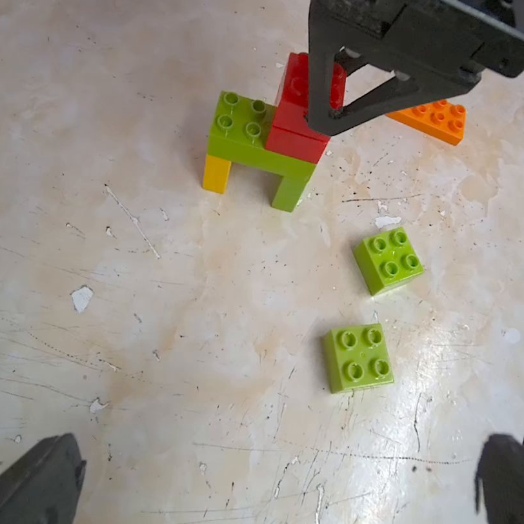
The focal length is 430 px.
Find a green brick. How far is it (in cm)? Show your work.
Location: (358, 357)
Edge pixels: (326, 363), (387, 352)
Apparent size = sqrt((387 - 326)^2 + (363 - 352)^2) = 62 px
Actual size: about 3.5 cm
Depth = focal length * actual size / apparent size = 430 * 3.5 / 62 = 24.3 cm
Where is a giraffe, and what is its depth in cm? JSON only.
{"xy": [255, 147], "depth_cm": 24.3}
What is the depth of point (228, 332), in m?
0.253
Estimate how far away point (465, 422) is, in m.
0.260
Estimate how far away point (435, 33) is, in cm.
12.9
